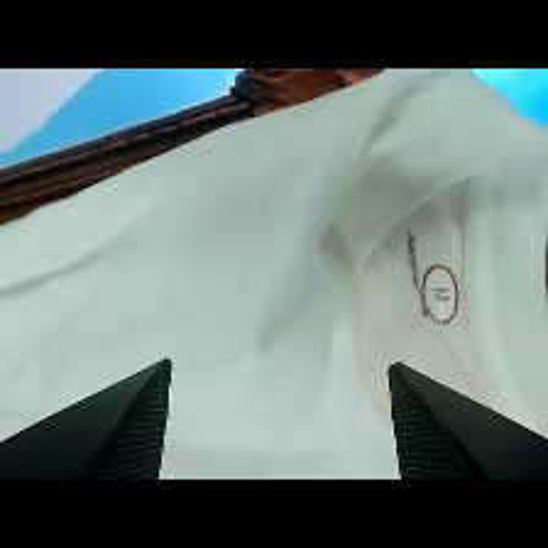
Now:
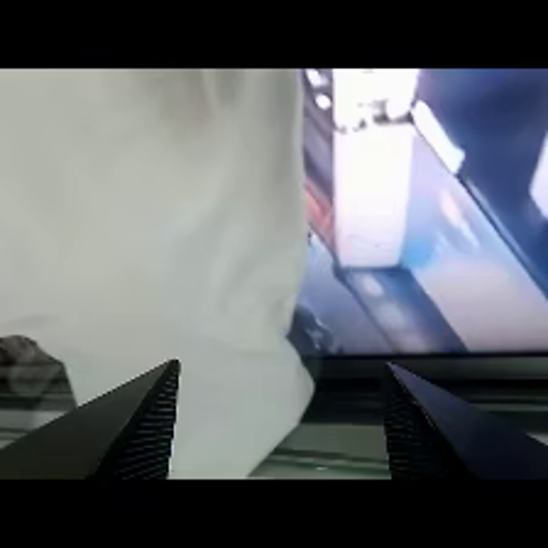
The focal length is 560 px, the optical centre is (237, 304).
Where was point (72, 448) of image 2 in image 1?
on the gripper
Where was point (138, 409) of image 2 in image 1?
on the gripper
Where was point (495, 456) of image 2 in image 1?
on the gripper
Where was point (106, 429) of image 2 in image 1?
on the gripper
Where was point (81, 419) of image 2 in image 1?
on the gripper
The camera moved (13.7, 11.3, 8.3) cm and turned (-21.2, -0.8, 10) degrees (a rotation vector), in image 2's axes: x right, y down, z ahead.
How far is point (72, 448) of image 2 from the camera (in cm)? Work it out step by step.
In image 1: it moves with the camera, so can't triangulate
Depth by eye ≈ 11.6 cm
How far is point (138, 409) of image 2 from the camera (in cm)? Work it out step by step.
In image 1: it moves with the camera, so can't triangulate
Depth by eye ≈ 14.3 cm
